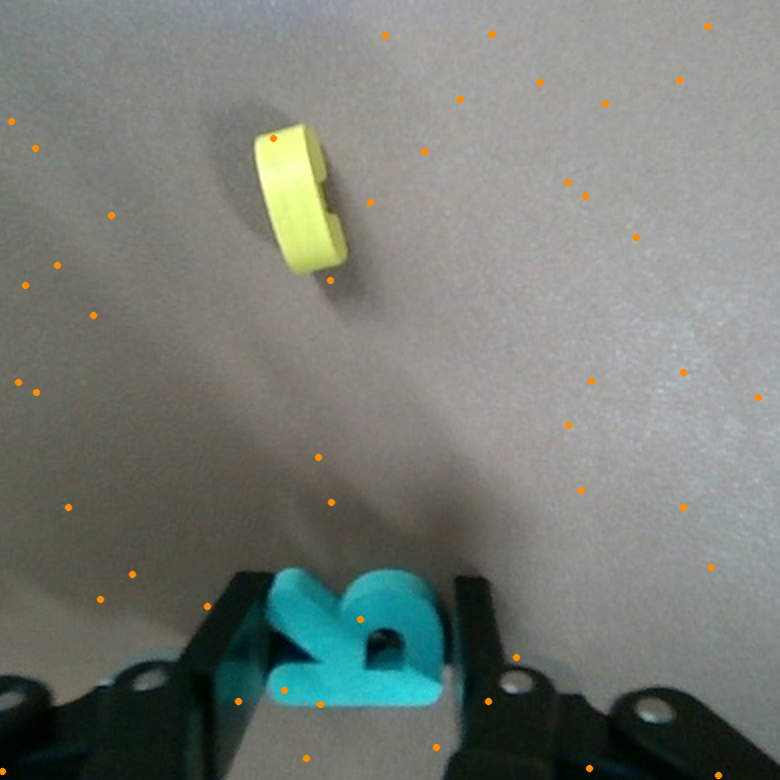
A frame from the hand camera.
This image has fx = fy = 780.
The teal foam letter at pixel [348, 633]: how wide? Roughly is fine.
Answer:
about 30 millimeters
